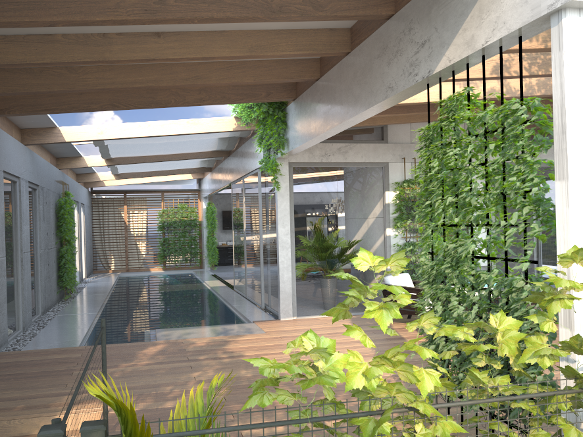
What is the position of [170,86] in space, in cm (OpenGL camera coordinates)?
(-144, 157, -696)

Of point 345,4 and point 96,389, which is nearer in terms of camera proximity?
point 96,389

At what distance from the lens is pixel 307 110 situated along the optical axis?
25.8 feet

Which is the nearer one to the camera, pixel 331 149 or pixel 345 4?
pixel 345 4

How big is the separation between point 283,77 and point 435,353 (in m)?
5.42

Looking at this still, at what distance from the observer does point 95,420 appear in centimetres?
203

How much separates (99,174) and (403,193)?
11.5 m

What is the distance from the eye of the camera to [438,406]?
2326mm

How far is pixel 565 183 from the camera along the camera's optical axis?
3172 mm

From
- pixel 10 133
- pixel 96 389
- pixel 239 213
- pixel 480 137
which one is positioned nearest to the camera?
pixel 96 389

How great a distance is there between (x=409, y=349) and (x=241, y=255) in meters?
11.5

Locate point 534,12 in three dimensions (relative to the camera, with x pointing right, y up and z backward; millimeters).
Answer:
(1372, 1160, -3316)

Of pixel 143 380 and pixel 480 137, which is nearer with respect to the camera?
pixel 480 137

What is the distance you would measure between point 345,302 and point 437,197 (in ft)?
7.66

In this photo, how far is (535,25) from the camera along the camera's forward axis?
135 inches

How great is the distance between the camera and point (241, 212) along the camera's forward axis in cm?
1342

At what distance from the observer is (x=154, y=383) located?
19.5 ft

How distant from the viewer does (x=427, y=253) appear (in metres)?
4.79

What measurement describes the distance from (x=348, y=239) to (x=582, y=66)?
7.09 meters

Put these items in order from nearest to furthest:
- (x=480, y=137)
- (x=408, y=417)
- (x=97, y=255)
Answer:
1. (x=408, y=417)
2. (x=480, y=137)
3. (x=97, y=255)

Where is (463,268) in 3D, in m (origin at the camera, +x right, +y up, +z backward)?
(1.24, -0.36, -4.20)

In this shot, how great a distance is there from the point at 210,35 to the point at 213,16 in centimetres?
115

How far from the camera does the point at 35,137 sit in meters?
10.1
